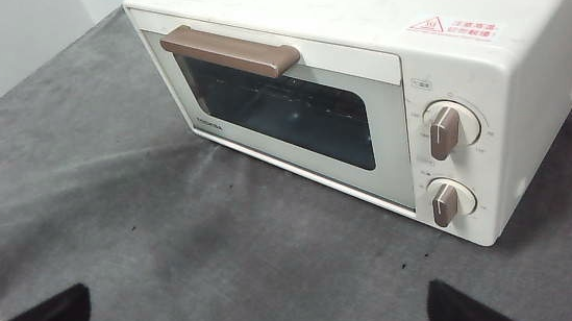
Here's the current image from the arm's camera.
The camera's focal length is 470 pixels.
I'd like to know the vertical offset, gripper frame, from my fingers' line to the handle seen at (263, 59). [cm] Up by 3.3 cm.
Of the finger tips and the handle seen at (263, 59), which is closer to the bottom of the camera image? The finger tips.
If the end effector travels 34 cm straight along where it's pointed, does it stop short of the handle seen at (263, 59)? Nope.
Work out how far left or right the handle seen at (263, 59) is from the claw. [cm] Right by 0.3 cm.
